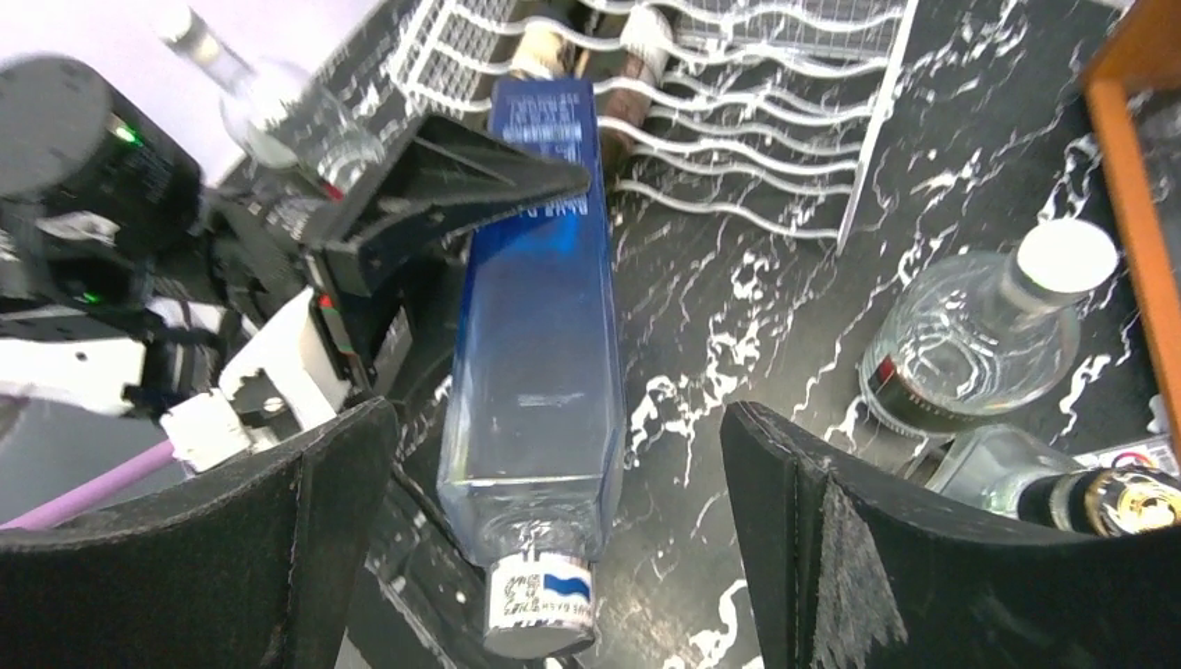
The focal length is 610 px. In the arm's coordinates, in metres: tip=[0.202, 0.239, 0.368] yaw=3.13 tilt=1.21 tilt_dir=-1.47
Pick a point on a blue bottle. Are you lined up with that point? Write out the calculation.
Blue bottle: pixel (531, 467)
Where the gripper would land if it went straight down: (609, 442)
Error right in the image ≈ -0.023 m
Error up in the image ≈ -0.008 m
Image right, in the arm's axes = (cos(yaw), sin(yaw)) = (cos(3.13), sin(3.13)) = (-1.000, 0.012)
Image up, in the arm's axes = (-sin(yaw), cos(yaw)) = (-0.012, -1.000)
Move = error right × image right + error up × image up = -0.023 × (-1.000, 0.012) + (-0.008) × (-0.012, -1.000) = (0.023, 0.008) m
Goal = tip + move = (0.202, 0.239) + (0.023, 0.008) = (0.225, 0.247) m
Length of the move = √(0.023² + 0.008²) = 0.024 m
Lined up (within 0.02 m)? 0.024 ≥ 0.02, so no
